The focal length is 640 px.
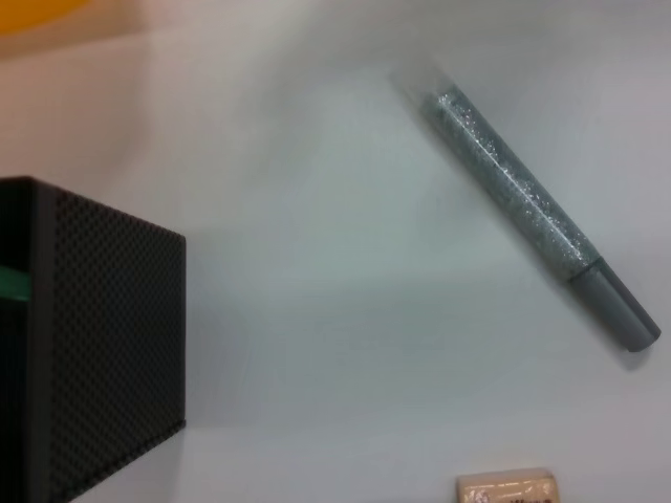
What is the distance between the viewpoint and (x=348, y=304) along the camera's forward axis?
0.233 m

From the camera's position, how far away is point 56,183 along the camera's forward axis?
24.7cm

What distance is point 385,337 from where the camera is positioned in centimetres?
23.0

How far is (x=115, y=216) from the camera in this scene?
17.1cm

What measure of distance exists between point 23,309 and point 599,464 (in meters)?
0.189

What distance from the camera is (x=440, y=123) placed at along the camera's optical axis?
0.759 feet

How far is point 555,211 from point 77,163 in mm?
177

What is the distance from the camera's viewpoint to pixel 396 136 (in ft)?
0.778

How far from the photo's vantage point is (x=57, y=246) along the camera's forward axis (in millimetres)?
137

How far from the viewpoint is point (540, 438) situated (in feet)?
0.733

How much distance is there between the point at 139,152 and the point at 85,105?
0.096 ft

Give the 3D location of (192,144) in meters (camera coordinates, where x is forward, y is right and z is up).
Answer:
(0.246, -0.052, 0.043)

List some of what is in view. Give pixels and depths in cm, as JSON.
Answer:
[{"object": "glittery grey pen-shaped stick", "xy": [540, 217], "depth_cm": 22.1}]

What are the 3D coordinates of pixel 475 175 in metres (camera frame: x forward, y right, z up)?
(0.231, 0.053, 0.029)
